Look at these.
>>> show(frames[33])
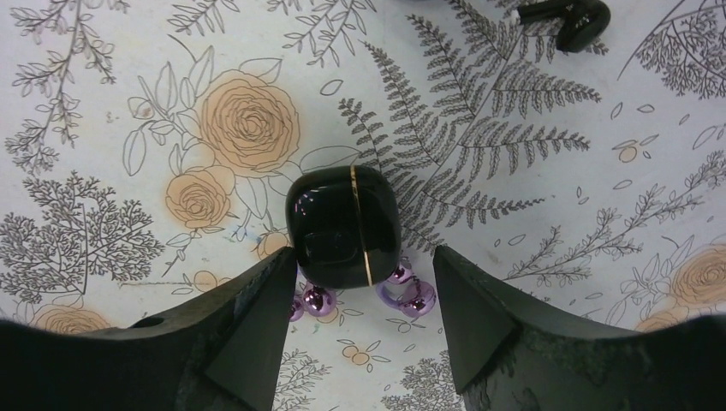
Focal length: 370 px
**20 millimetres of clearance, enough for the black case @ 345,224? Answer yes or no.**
no

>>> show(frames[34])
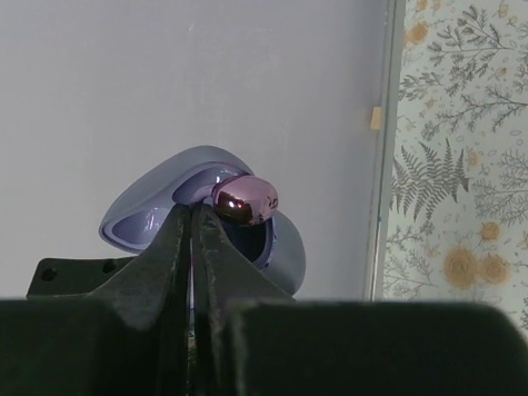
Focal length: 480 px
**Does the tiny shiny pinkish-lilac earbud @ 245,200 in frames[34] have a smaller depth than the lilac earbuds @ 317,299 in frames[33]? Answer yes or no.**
yes

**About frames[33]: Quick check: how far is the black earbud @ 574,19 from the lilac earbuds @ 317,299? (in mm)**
152 millimetres

